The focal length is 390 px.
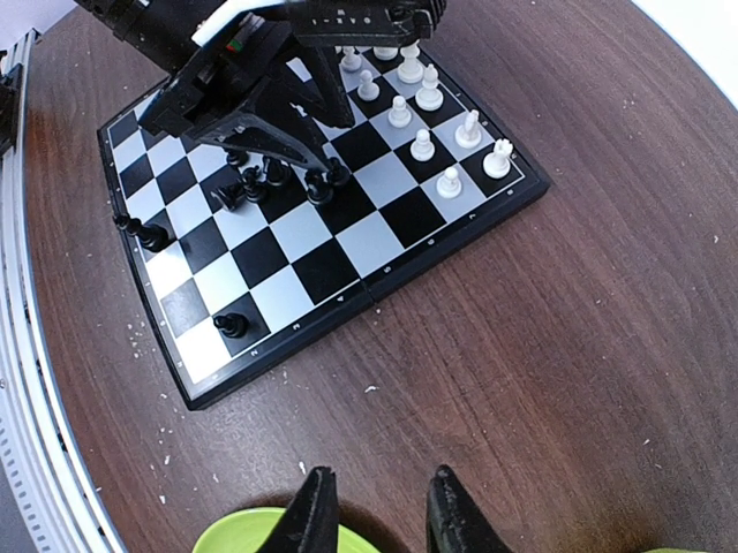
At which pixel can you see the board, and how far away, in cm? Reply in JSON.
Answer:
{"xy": [325, 269], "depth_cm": 23.9}

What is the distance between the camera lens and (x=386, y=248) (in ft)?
0.785

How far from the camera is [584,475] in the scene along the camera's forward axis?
208 millimetres

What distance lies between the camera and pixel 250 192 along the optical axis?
0.248 metres

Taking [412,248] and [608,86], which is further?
[608,86]

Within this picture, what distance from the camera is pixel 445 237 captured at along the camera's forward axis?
238mm

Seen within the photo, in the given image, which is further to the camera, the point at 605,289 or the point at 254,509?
the point at 605,289

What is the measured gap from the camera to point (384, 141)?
257 mm

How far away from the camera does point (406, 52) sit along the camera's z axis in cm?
24.3

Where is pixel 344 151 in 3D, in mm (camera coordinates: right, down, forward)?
(-21, -83, 258)

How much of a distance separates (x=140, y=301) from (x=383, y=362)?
0.623 ft

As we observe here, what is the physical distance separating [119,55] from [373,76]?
1.064ft

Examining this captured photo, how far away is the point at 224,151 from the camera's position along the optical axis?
0.878ft

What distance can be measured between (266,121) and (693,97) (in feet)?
1.287

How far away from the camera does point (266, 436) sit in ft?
0.764

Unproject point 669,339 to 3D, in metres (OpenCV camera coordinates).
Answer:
(0.211, 0.047, 0.223)

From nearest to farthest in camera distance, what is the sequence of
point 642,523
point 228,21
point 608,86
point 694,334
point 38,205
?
point 228,21
point 642,523
point 694,334
point 608,86
point 38,205

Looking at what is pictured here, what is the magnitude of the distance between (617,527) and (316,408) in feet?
0.746
